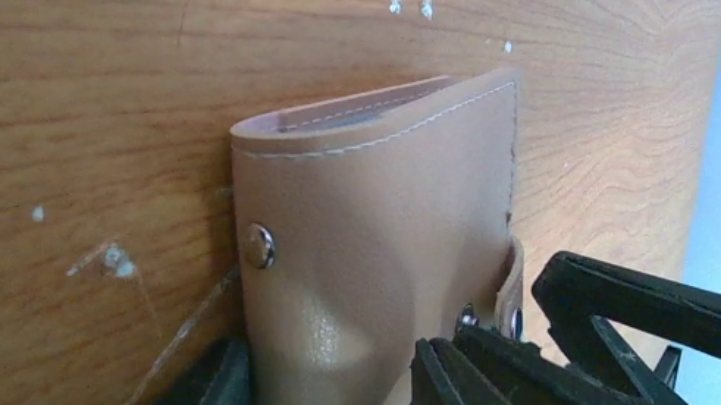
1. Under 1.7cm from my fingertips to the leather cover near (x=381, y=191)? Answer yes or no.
no
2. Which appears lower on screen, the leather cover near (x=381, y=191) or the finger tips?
the finger tips
